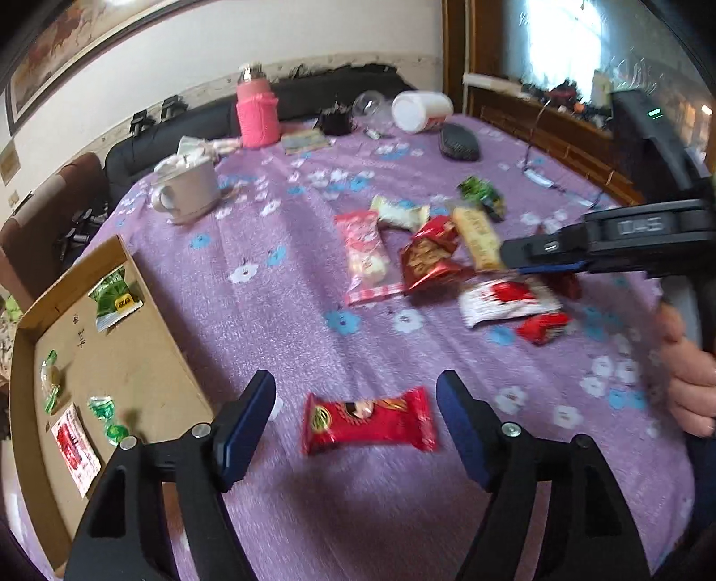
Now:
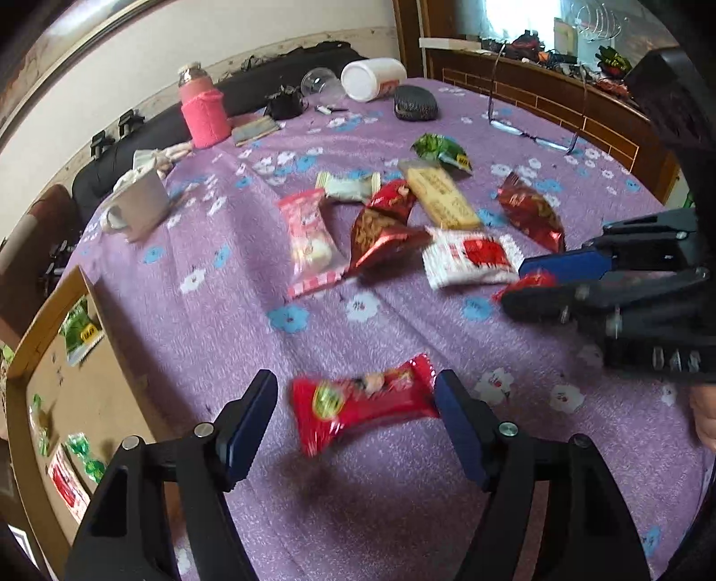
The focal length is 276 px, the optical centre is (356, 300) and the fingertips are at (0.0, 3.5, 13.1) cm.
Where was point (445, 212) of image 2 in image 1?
[482, 251]
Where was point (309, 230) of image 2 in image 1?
[369, 247]
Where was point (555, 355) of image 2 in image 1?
[562, 382]
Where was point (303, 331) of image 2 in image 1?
[354, 334]
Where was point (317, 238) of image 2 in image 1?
[374, 256]
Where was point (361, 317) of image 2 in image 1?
[406, 329]
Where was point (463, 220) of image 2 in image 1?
[498, 260]
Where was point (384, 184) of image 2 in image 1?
[431, 217]
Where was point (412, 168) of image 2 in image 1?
[458, 207]
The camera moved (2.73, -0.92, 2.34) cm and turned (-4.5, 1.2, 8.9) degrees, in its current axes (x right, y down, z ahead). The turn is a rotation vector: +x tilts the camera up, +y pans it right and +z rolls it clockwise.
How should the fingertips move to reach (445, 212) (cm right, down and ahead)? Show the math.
Same point in image 1: (482, 251)
Lens distortion: too large to triangulate
Estimated depth ≈ 17.6 cm
Right of the camera ≈ 6.1 cm
Down from the camera ≈ -6.0 cm
From the fingertips = (right, down, depth) − fingertips = (6.1, -6.0, 17.6) − (0.0, 3.5, 13.1) = (6.1, -9.5, 4.5) cm
Would the fingertips close on that exact spot? no
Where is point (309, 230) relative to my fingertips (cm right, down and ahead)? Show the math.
Same point in image 1: (369, 247)
Lens distortion: small
Without the rotation = (369, 247) rotated by (4.5, -1.2, -8.9) degrees = (353, 223)
Parallax in x = 353 − 309 = 44 px
Pixels from centre = 353 − 356 = -3 px
Depth = (focal length × move right − pixels from centre × move ahead) ÷ parallax = (276 × 2.73 − (-3) × 2.34) ÷ 44 = (753.48 − (-7.02)) ÷ 44 = 760.5 ÷ 44 = 17.3 cm
Right of the camera ≈ -3.0 cm
Down from the camera ≈ -4.6 cm
From the fingertips = (right, down, depth) − fingertips = (-3.0, -4.6, 17.3) − (0.0, 3.5, 13.1) = (-3.0, -8.1, 4.2) cm
Would the fingertips close on that exact spot? no
